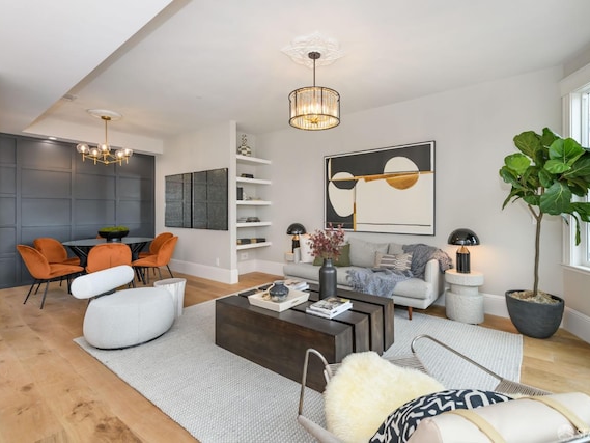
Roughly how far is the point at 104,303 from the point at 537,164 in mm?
4076

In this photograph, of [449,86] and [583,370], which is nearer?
[583,370]

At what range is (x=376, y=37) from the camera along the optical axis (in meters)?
2.59

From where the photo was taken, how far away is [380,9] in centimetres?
224

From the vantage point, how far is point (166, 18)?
2322 mm

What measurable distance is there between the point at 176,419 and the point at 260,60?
10.0ft

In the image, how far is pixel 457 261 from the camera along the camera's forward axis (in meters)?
3.45

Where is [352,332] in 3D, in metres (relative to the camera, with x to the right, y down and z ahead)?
(0.40, 0.78, 2.10)

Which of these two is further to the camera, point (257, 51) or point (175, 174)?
point (175, 174)

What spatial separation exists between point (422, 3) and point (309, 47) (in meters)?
0.95

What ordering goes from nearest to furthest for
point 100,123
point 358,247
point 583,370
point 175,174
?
point 583,370, point 358,247, point 100,123, point 175,174

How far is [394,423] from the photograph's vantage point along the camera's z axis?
2.66ft

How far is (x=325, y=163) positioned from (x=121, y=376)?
3.87 m

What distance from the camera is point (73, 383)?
2148 millimetres

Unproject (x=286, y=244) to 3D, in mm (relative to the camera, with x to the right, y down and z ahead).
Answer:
(-153, 424, 5555)

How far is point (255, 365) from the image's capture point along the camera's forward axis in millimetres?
2378

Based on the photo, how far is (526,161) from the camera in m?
2.69

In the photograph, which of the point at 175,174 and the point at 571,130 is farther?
the point at 175,174

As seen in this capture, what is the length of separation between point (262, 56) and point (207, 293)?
323 cm

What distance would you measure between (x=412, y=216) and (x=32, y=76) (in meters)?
4.41

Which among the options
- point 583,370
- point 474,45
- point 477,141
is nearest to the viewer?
point 583,370

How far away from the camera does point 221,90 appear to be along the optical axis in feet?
12.3

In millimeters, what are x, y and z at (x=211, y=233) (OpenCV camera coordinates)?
(-1524, 226, 5429)
